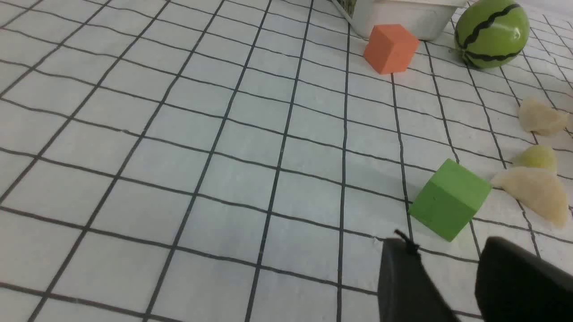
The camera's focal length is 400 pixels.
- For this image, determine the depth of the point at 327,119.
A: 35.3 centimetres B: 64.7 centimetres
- A: 35.3 centimetres
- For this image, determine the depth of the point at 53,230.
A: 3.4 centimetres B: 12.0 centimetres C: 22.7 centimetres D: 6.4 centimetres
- C: 22.7 centimetres
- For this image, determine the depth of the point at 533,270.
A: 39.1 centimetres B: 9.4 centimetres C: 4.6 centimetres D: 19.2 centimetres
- B: 9.4 centimetres
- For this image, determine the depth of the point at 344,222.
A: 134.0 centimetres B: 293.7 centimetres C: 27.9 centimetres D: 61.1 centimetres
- C: 27.9 centimetres
